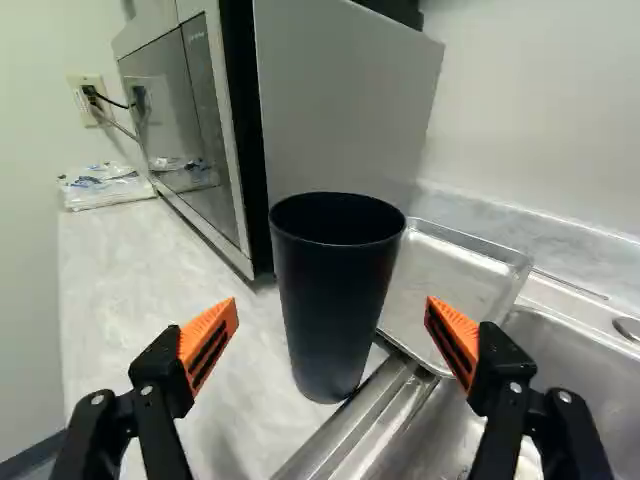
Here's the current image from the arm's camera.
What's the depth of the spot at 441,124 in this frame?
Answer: The spot at 441,124 sits about 470 mm away.
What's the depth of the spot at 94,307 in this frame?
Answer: The spot at 94,307 sits about 288 mm away.
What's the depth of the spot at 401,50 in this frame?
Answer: The spot at 401,50 sits about 307 mm away.
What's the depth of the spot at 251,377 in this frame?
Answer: The spot at 251,377 sits about 226 mm away.
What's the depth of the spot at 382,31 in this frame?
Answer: The spot at 382,31 sits about 273 mm away.
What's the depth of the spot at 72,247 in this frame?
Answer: The spot at 72,247 sits about 395 mm away.
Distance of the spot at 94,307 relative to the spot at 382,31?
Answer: About 482 mm, straight-line.
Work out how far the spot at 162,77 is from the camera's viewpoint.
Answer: The spot at 162,77 sits about 289 mm away.
